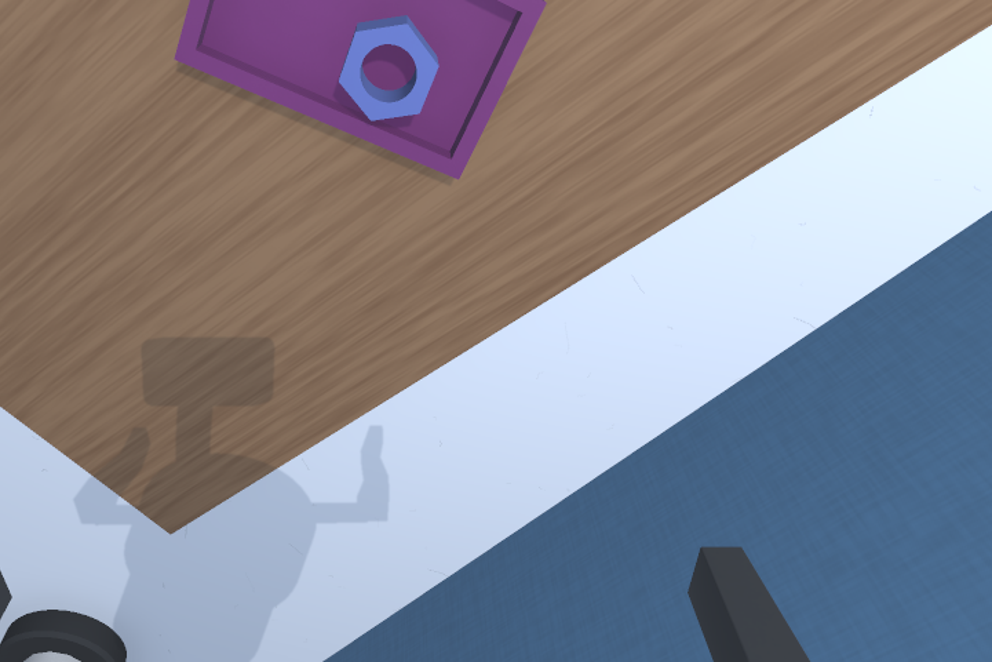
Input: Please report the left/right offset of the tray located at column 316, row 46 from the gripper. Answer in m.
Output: 0.032m to the left, roughly.
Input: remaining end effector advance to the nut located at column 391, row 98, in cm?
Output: Around 26.9cm forward.
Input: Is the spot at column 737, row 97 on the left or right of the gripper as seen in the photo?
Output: Hmm, right.
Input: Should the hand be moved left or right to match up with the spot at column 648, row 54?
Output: I'd say right.
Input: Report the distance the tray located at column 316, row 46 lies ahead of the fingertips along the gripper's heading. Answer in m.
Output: Something like 0.283m.
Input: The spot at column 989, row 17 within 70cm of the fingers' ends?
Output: yes
